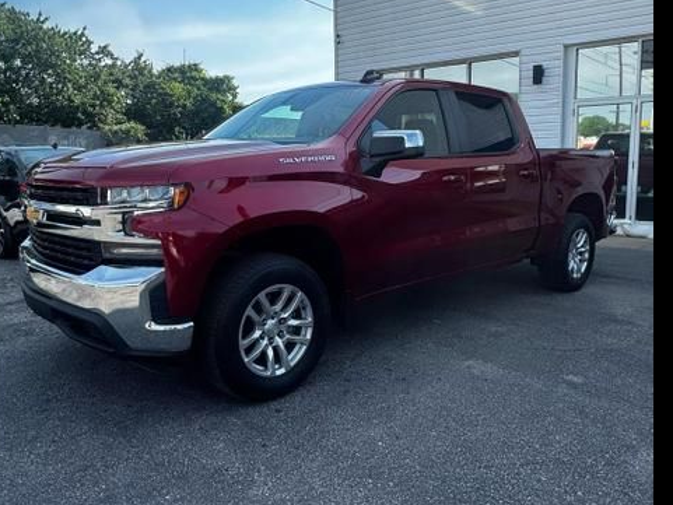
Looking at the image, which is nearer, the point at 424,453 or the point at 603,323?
the point at 424,453

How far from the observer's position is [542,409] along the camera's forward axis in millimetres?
3227

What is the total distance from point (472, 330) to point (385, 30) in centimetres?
913

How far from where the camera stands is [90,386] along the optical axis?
3495mm

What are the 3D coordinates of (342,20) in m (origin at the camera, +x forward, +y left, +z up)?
(12.67, -0.13, 5.20)

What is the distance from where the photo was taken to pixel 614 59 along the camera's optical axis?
951cm

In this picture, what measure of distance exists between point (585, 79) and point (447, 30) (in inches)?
109

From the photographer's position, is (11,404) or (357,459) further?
(11,404)

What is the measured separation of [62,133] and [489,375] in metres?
26.5

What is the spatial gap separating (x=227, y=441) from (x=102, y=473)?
1.91 ft

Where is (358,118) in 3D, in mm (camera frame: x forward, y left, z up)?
(3711, -145, 874)

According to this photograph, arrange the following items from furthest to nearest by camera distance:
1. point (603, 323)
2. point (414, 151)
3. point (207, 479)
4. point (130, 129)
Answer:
1. point (130, 129)
2. point (603, 323)
3. point (414, 151)
4. point (207, 479)

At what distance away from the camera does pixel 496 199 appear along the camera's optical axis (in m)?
4.64

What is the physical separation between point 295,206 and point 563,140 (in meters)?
8.27

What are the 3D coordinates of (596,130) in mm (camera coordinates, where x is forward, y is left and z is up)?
(9959, -4469, 2097)

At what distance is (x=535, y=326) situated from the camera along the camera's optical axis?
4672 millimetres

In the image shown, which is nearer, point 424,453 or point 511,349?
point 424,453

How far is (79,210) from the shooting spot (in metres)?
2.93

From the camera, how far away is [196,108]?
4721cm

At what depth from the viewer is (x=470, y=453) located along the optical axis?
2.77 m

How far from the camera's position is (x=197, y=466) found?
2.66 meters

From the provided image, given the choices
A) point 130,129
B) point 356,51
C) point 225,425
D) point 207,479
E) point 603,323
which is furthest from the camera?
point 130,129

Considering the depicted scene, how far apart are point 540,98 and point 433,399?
27.0 feet
